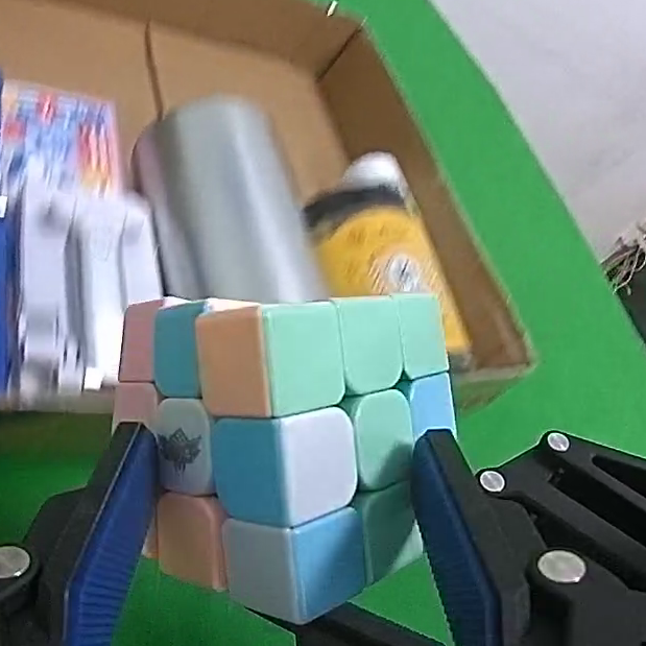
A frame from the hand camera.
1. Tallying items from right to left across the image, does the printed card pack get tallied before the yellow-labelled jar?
No.
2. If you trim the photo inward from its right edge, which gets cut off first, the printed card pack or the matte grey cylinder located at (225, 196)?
The matte grey cylinder.
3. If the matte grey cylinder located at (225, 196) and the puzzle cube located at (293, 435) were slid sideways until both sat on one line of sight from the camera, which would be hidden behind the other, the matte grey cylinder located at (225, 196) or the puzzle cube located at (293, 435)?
The matte grey cylinder.
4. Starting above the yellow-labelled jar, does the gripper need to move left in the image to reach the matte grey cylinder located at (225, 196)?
Yes.
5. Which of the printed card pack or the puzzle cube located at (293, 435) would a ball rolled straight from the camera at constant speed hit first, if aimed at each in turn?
The puzzle cube.
